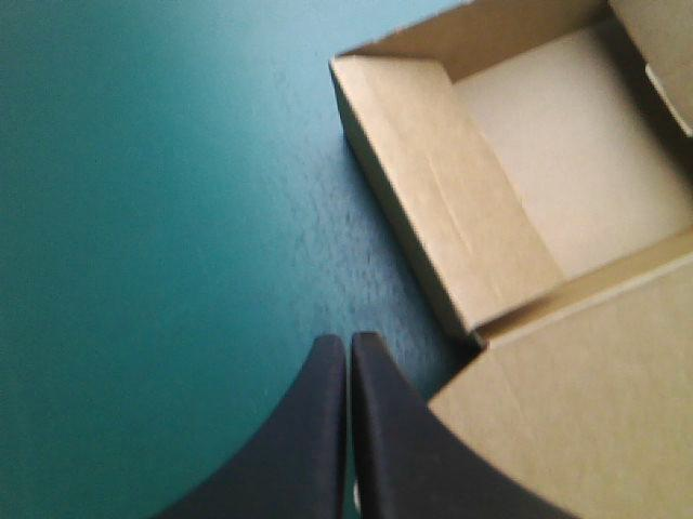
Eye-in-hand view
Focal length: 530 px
Question: pixel x=339, y=363 further from lens than pixel x=220, y=202
Answer: no

